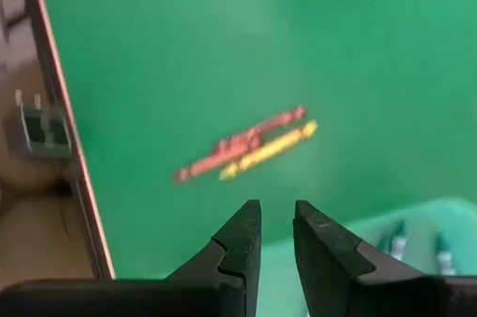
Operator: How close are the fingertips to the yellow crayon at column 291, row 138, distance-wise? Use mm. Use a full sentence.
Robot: The distance separating the yellow crayon from the fingertips is 150 mm.
